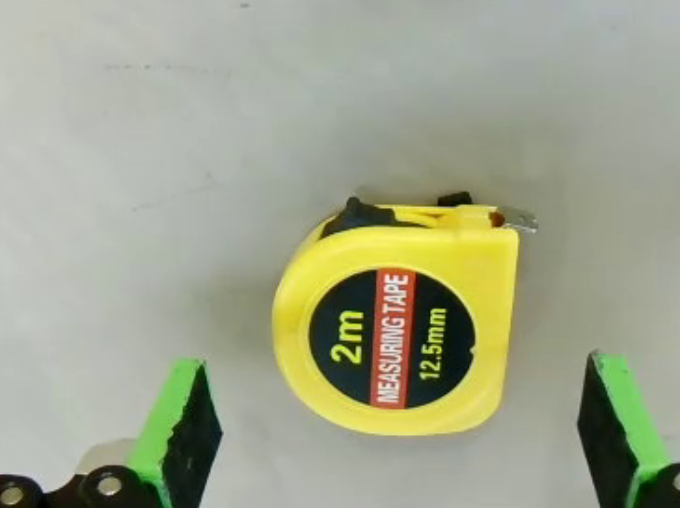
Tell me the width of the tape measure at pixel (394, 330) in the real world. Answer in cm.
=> 5
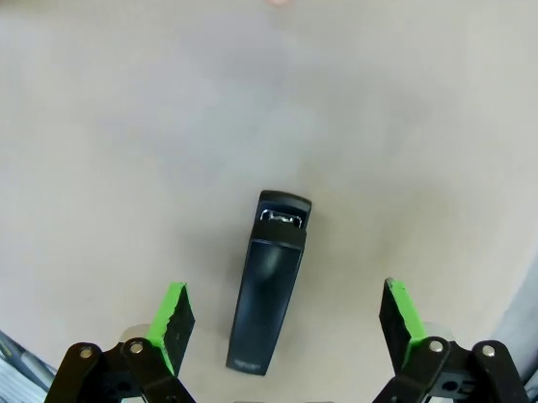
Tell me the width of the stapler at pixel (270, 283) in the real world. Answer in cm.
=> 3
